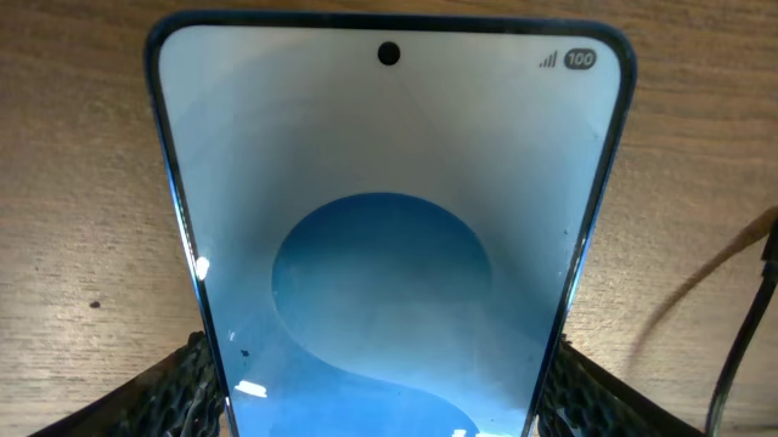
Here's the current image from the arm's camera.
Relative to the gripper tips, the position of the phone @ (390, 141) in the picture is higher.
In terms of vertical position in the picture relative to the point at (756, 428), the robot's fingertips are further up.
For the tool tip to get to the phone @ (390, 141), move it 0.1 centimetres right, 5.5 centimetres up and 0.6 centimetres back.
